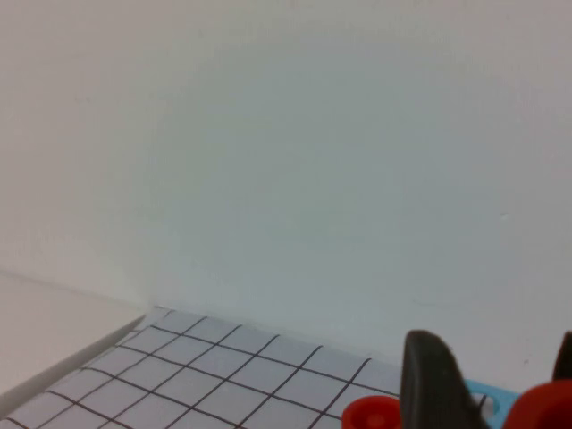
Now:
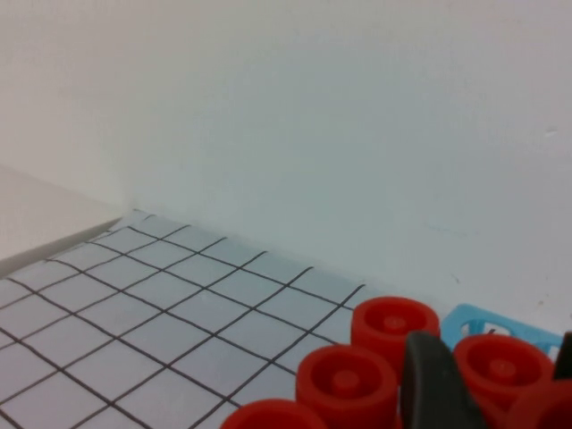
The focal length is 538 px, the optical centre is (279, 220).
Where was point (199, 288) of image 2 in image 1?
[221, 380]
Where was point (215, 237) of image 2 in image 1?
[231, 326]
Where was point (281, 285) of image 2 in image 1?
[295, 368]
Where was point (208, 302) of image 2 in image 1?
[230, 394]
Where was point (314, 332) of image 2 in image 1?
[327, 412]
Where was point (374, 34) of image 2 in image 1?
[344, 144]
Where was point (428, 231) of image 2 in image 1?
[417, 305]
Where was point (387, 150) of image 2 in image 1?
[370, 238]
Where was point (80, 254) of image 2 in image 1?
[111, 359]
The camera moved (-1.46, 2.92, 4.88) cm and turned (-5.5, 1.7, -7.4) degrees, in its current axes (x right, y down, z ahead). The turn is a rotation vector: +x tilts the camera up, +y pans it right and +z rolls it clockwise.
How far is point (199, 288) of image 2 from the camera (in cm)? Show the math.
Same point in image 1: (221, 380)
Lens distortion: small
Without the rotation = (221, 380) rotated by (5.5, -1.7, 7.4) degrees = (190, 316)
Parallax in y = 316 - 288 = 28 px
Pixels from centre = 316 - 220 = 96 px
Depth = (focal length * move down - pixels from centre * move ahead) / parallax = (538 * 2.92 - 96 * 4.88) / 28 = (1570.96 - 468.48) / 28 = 1102.48 / 28 = 39.4 cm
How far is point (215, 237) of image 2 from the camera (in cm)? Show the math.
Same point in image 1: (231, 326)
Lens distortion: small
Without the rotation = (231, 326) rotated by (5.5, -1.7, 7.4) degrees = (206, 266)
Parallax in y = 266 - 237 = 29 px
Pixels from centre = 266 - 220 = 46 px
Depth = (focal length * move down - pixels from centre * move ahead) / parallax = (538 * 2.92 - 46 * 4.88) / 29 = (1570.96 - 224.48) / 29 = 1346.48 / 29 = 46.4 cm
